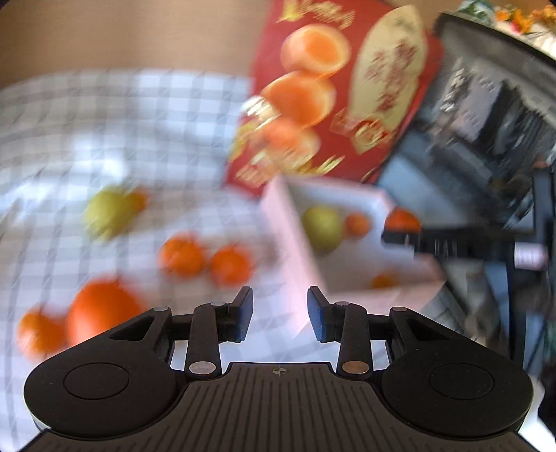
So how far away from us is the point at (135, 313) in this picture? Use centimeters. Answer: Approximately 16.8 centimeters
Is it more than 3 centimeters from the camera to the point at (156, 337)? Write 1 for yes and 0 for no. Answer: 1
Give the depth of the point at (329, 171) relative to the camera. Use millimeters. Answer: Approximately 368 millimeters
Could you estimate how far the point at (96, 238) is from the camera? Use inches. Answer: Approximately 9.8 inches
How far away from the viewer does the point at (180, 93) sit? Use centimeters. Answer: Approximately 31.9 centimeters
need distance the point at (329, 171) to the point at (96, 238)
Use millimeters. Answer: Approximately 325 millimeters
